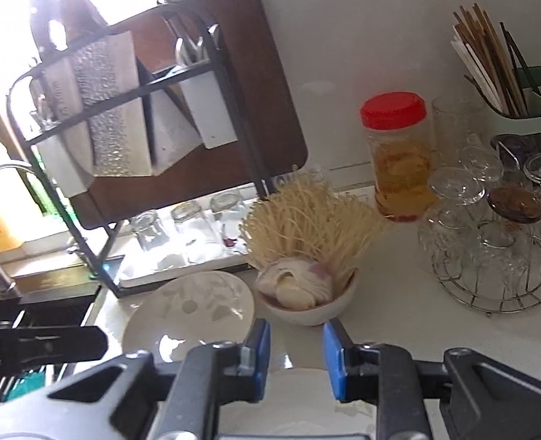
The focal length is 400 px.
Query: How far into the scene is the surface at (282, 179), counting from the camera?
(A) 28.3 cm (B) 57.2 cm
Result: B
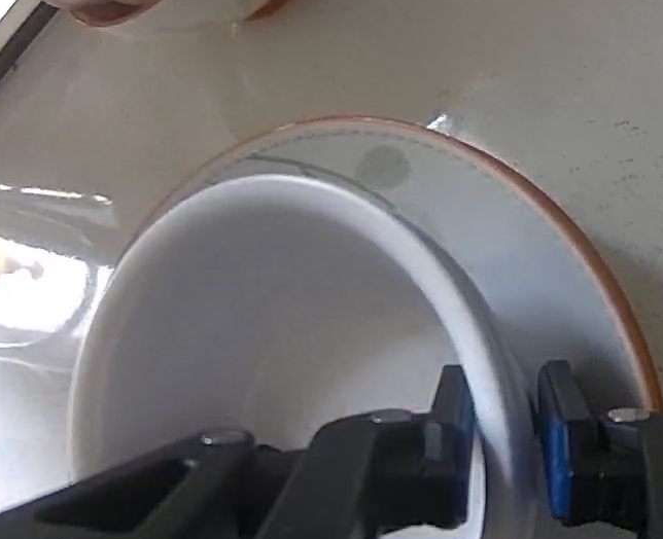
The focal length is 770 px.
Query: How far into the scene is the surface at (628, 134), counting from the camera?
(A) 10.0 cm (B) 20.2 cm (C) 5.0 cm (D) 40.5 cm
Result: B
